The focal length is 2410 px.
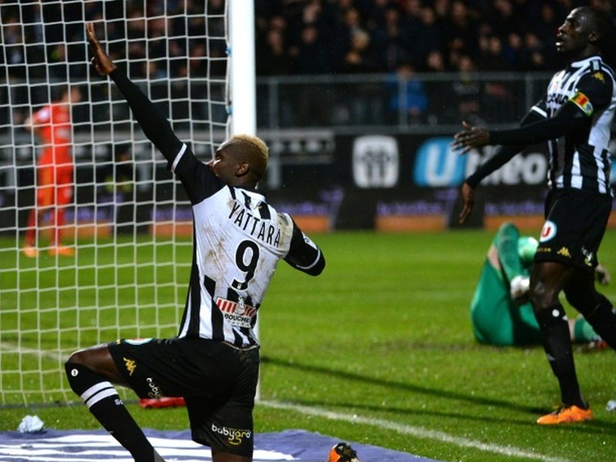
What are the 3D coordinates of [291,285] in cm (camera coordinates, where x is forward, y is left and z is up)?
(3006, 21, -69)

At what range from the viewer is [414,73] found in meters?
48.0

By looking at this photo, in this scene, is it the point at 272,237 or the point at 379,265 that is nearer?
the point at 272,237

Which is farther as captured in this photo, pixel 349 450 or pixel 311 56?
pixel 311 56

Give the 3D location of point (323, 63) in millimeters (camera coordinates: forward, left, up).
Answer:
(47419, -312, 3303)

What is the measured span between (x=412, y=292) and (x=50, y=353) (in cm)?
914

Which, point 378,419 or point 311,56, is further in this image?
point 311,56

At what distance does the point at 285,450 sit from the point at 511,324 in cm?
763

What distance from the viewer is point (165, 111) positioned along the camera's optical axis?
3380 centimetres

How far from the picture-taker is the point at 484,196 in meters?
45.8

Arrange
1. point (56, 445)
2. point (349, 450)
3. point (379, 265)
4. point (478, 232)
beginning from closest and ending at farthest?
point (349, 450) → point (56, 445) → point (379, 265) → point (478, 232)

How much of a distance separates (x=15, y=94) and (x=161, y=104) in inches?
105

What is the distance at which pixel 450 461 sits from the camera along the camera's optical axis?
12.0 metres

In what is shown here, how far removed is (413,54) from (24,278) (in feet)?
68.5

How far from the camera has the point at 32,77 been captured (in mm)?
39125

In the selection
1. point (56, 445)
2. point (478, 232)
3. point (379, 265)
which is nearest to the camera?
point (56, 445)

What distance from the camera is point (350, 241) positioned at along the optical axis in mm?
41320

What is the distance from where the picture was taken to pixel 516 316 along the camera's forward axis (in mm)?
19717

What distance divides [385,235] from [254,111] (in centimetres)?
2938

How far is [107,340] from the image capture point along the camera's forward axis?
20.5 metres

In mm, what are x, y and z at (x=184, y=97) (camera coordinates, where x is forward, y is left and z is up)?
(38771, 1986, 2154)

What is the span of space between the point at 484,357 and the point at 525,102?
25681mm

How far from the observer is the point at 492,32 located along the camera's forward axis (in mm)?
49201
